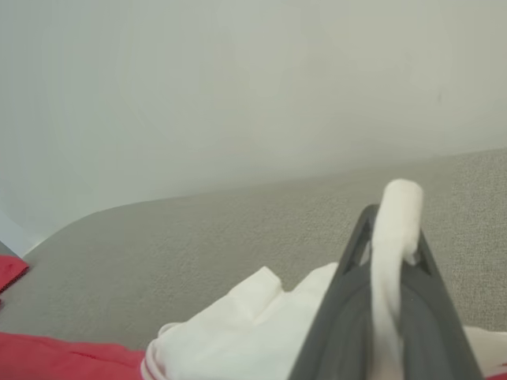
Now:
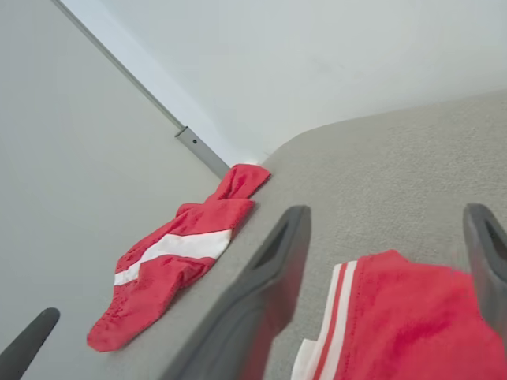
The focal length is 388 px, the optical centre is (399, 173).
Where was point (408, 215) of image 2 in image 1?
[141, 314]
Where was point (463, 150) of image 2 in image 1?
[211, 243]
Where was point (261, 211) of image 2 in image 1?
[4, 311]
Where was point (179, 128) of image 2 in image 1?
out of view
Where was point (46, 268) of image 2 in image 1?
out of view
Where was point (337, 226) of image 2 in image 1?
[72, 329]
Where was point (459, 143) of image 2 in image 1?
[211, 237]
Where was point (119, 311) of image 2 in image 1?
out of view
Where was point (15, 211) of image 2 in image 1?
out of view
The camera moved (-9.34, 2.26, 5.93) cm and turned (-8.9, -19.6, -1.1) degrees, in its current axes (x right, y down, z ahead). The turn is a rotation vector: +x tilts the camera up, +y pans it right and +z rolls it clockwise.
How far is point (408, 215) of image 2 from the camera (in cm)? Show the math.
In image 1: (141, 314)
Lens distortion: too large to triangulate
Estimated depth ≈ 29.0 cm
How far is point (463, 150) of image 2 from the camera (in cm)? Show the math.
In image 1: (211, 243)
Lens distortion: small
With the camera's turn undone = (211, 243) rotated by (8.9, 19.6, 1.1) degrees = (358, 176)
Shift in x = 358 - 463 = -105 px
Pixels from centre = 358 - 399 = -41 px
Depth = (focal length · move right - pixels from centre · move ahead) / shift = (388 · (-9.34) - (-41) · 5.93) / (-105) = (-3623.92 - (-243.13)) / (-105) = -3380.79 / (-105) = 32.2 cm
